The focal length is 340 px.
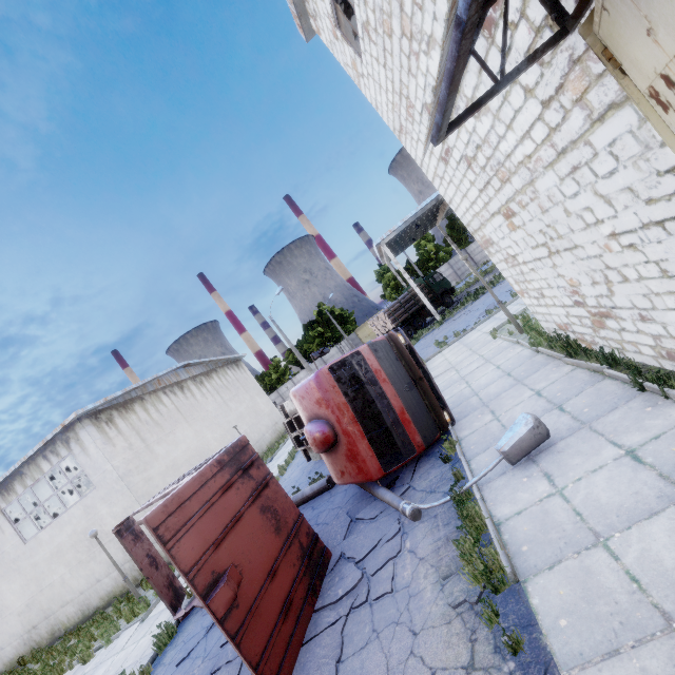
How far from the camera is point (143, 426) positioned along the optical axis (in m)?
18.2

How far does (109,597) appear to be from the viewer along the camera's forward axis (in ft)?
53.2

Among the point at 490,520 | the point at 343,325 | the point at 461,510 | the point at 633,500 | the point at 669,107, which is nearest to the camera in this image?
the point at 669,107

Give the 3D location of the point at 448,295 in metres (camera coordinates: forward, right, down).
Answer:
(32.28, 10.64, -3.98)

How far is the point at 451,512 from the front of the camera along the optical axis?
18.9 feet

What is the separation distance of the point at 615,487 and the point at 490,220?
18.4 feet

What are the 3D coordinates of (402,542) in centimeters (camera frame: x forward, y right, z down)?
(591, 114, 359)

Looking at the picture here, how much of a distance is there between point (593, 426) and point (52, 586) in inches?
951

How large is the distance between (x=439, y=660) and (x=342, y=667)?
1.54 meters

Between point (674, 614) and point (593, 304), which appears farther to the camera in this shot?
point (593, 304)

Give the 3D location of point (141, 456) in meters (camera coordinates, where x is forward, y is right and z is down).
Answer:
(16.97, -9.84, 5.97)

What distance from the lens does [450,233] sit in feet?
176

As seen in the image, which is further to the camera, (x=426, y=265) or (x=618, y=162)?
(x=426, y=265)

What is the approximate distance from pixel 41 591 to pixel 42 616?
4.62 ft

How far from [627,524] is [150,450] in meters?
19.3

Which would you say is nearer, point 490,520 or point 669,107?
point 669,107

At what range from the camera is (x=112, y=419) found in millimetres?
16891

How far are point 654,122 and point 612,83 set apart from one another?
0.52 meters

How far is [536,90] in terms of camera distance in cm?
390

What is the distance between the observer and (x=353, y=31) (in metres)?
7.95

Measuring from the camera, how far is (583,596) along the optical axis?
131 inches

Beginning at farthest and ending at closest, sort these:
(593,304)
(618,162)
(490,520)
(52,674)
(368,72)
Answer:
(52,674) > (368,72) > (593,304) > (490,520) > (618,162)

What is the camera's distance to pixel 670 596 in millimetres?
2891
